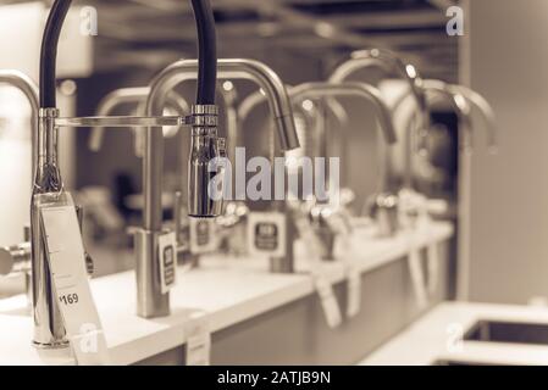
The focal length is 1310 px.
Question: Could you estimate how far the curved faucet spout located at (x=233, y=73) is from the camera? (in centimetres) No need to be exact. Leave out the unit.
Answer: 180

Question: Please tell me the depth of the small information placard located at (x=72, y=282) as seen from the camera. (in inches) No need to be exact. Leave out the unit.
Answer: 62

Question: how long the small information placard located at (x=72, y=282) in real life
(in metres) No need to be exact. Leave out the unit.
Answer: 0.20

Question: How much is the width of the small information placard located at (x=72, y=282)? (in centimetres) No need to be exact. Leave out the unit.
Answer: 4

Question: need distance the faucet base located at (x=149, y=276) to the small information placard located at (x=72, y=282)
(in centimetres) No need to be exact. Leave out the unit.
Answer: 30

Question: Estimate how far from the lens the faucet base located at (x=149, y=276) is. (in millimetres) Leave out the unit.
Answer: 1857

